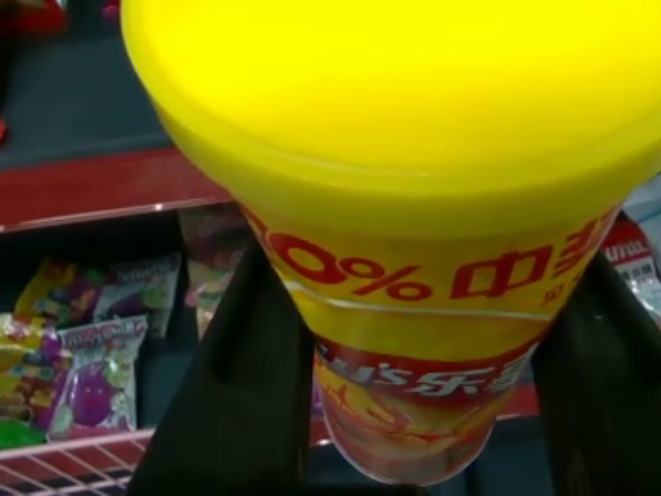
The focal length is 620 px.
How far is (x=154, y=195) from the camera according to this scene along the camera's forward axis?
1.298 feet

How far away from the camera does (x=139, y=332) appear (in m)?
0.759

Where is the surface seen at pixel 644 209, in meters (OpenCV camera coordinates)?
(0.394, -0.048, 0.751)

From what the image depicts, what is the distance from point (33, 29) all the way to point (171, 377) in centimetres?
41.4

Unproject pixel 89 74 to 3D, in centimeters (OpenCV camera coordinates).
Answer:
(-17.5, -12.6, 45.4)

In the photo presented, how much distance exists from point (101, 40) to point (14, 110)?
0.307 feet

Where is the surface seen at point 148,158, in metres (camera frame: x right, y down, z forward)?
(-0.112, -0.055, 0.385)

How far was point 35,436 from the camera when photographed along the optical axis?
0.720 metres

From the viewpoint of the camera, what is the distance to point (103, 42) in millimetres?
485

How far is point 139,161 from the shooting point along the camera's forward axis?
1.268 feet

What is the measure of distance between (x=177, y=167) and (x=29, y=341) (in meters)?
0.514

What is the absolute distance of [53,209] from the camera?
1.316 feet

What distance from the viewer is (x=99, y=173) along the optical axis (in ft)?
1.282

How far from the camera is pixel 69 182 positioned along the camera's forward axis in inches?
15.50

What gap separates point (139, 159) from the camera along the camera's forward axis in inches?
15.20
